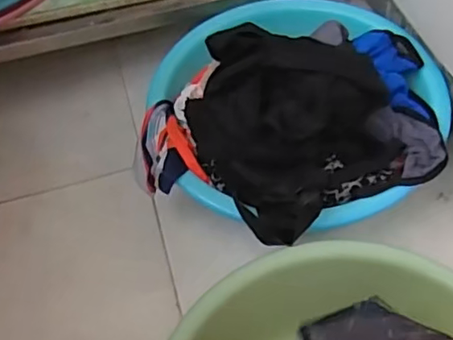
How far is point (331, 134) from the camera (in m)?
0.583
